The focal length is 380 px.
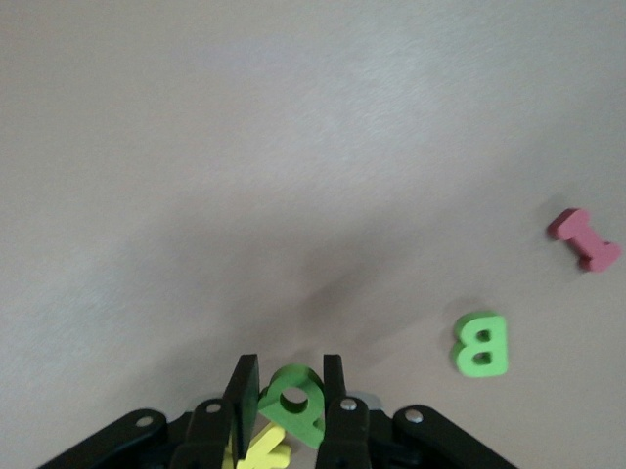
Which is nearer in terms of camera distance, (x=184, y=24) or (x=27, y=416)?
(x=184, y=24)

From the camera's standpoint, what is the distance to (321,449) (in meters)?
0.09

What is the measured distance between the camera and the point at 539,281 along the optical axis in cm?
18.8

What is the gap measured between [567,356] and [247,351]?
16.4cm

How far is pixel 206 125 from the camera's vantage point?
6.94 inches

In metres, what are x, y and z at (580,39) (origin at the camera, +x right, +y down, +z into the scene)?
(0.122, -0.090, 0.172)

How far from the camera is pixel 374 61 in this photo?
0.17 m

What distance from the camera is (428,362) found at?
193mm

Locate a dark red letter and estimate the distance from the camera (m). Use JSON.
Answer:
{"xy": [584, 239], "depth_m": 0.177}

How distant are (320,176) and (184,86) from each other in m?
0.07

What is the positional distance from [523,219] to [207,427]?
0.17m

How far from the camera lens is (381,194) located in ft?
0.59

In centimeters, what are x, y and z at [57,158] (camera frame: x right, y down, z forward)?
(-12.2, -3.7, 17.8)

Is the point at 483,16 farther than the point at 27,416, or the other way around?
the point at 27,416

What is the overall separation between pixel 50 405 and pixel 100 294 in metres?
0.07

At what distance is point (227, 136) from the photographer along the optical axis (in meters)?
0.18

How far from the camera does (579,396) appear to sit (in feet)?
0.64
